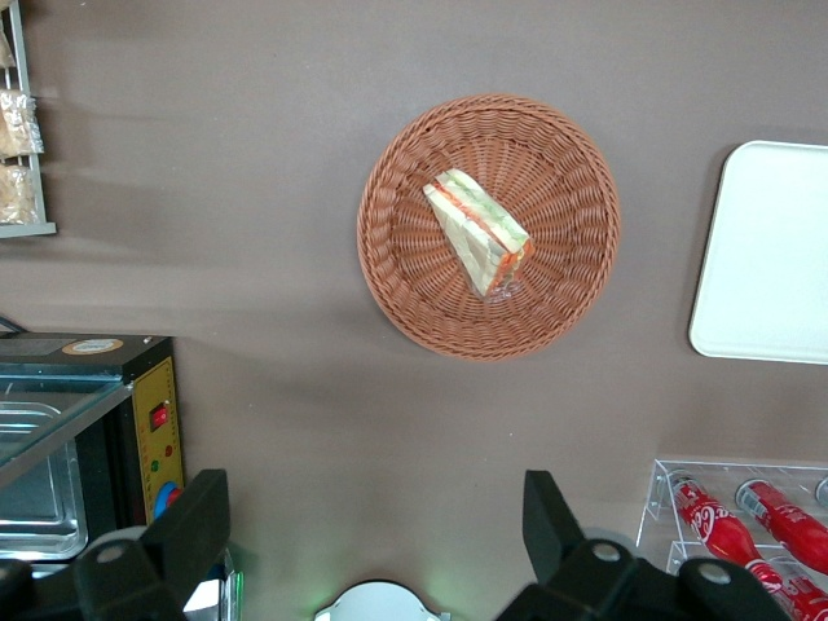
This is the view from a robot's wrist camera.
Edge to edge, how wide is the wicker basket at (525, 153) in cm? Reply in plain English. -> Maybe 29.4 centimetres.
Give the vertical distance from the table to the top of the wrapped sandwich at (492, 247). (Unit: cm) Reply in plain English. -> Its top is 11.7 centimetres up.
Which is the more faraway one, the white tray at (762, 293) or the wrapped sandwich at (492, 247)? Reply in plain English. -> The white tray is the more distant one.
